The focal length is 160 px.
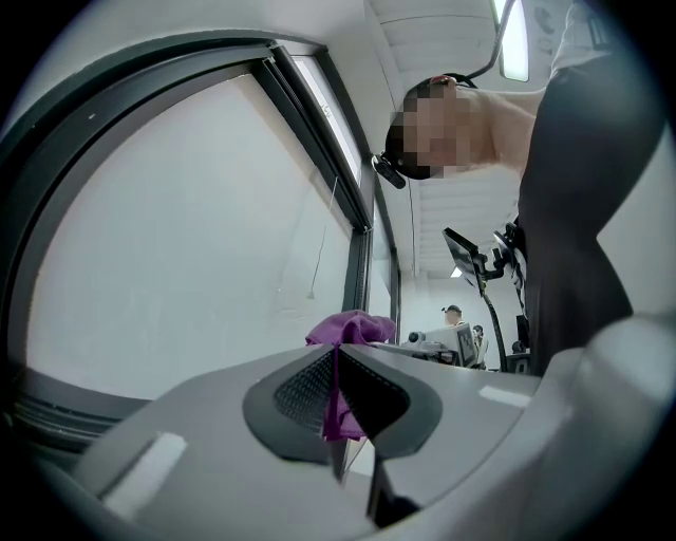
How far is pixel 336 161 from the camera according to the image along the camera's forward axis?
1.708ft

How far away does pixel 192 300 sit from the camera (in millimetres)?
200

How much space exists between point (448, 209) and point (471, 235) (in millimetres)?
1054

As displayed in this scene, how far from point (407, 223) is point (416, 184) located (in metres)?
0.910

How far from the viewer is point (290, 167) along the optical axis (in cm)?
43.4

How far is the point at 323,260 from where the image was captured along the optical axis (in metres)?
0.601

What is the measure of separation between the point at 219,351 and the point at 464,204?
310.3 centimetres

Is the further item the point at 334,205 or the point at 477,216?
the point at 477,216

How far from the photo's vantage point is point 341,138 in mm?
936

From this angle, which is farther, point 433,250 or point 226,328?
point 433,250

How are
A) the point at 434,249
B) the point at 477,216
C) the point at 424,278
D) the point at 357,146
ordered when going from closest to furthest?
the point at 357,146
the point at 477,216
the point at 434,249
the point at 424,278

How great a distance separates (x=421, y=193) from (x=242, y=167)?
245.5 cm

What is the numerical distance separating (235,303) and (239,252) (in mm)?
103

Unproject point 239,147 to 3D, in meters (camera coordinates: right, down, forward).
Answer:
(-0.220, -0.271, 0.268)

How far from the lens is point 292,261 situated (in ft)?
1.440

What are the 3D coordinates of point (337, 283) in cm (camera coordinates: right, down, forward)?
(-0.6, 6.2, 69.9)

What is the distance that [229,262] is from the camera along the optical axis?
26.9 centimetres

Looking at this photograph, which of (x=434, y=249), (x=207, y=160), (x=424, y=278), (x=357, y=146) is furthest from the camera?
(x=424, y=278)

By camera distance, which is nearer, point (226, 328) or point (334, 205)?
point (226, 328)

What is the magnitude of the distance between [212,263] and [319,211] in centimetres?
43.3

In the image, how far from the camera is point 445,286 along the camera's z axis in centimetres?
453.0

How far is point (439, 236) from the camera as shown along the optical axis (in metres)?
2.963

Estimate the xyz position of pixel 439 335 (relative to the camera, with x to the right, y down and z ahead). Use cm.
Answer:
(15.4, 10.1, 20.9)
